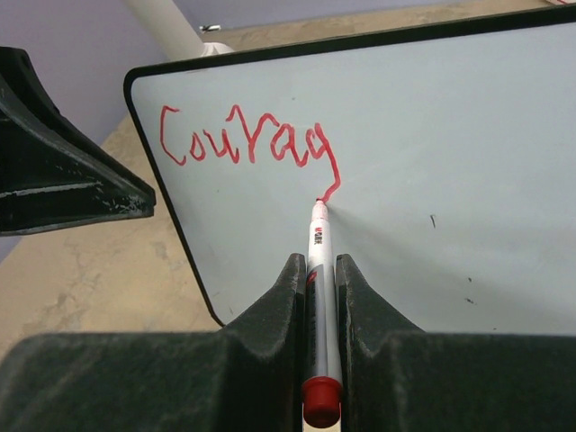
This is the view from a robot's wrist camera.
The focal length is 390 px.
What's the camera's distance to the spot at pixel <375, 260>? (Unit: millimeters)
207 mm

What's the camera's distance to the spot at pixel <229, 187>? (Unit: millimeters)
239 mm

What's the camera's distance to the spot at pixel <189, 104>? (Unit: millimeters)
224 mm

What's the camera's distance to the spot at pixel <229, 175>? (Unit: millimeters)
234 mm

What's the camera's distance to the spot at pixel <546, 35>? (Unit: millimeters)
122 mm

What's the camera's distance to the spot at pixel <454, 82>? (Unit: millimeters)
144 mm

